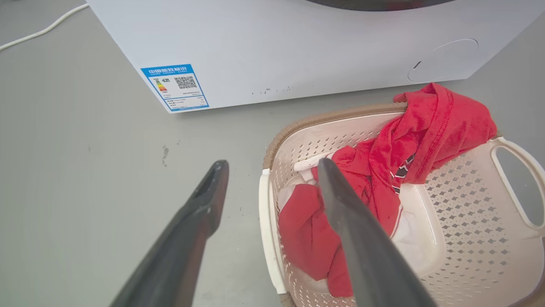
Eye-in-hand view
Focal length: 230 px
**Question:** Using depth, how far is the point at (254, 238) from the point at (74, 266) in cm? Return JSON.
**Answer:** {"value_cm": 29}

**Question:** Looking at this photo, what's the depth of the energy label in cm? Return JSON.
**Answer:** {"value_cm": 36}

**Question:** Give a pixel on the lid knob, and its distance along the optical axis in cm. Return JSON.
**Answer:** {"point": null, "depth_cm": null}

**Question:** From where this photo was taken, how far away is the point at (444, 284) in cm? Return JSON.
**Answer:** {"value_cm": 30}

